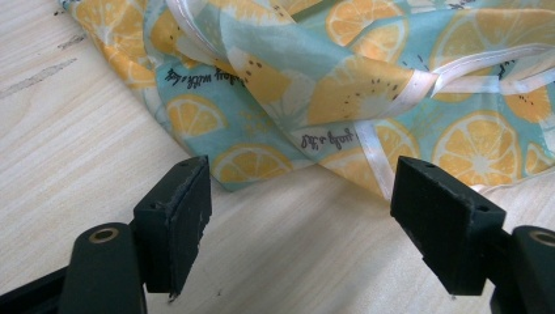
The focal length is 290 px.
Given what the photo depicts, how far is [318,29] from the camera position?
0.548 feet

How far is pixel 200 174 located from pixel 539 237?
0.085 m

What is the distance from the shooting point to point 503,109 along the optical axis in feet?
0.454

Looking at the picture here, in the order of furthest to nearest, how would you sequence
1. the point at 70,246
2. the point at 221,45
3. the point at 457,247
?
the point at 70,246, the point at 221,45, the point at 457,247

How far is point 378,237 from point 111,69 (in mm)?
164

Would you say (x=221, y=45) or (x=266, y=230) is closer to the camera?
(x=221, y=45)

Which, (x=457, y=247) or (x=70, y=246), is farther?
(x=70, y=246)

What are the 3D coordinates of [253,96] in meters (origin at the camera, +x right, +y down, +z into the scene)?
(-0.010, -0.024, 0.112)

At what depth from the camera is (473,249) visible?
68 millimetres

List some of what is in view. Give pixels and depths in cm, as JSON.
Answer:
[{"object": "hem", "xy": [415, 92], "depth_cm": 9.7}]

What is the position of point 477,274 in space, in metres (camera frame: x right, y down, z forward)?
(0.049, 0.029, 0.070)

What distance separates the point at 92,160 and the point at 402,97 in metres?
0.141

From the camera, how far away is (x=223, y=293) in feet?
0.398

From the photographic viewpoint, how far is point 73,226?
4.99 inches

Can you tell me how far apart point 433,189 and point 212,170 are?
0.086 meters

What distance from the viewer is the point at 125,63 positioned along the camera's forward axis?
140mm

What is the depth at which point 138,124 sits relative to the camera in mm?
145

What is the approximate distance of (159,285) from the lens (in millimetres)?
70
